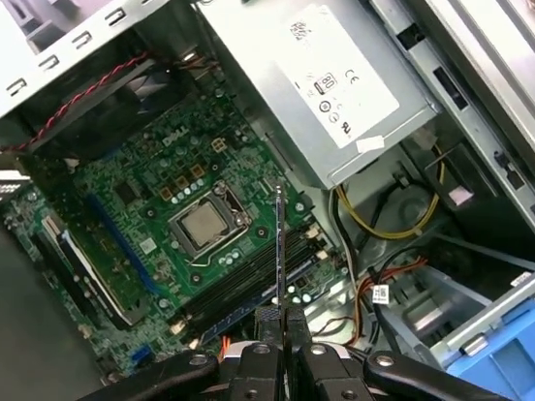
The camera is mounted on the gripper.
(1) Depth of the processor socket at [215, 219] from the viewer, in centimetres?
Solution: 35.7 cm
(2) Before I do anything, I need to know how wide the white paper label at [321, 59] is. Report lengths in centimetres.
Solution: 4.2 cm
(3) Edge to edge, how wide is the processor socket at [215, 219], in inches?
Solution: 2.6 in
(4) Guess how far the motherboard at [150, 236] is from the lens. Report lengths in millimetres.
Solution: 363 mm
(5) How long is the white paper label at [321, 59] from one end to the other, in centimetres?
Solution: 7.8 cm
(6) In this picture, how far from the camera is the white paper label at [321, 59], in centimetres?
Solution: 22.1 cm
